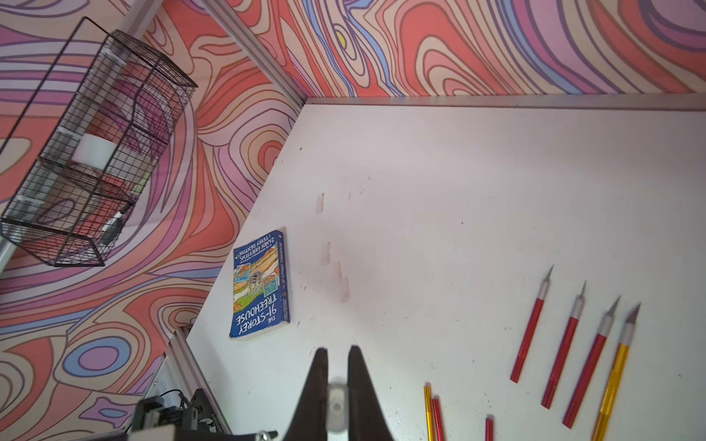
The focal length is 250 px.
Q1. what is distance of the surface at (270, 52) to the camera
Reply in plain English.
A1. Somewhere near 66.6 cm.

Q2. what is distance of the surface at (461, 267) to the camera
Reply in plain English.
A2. Somewhere near 36.2 cm.

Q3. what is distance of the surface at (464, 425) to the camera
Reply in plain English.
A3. Somewhere near 29.9 cm.

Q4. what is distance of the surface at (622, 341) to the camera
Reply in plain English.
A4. Somewhere near 25.4 cm.

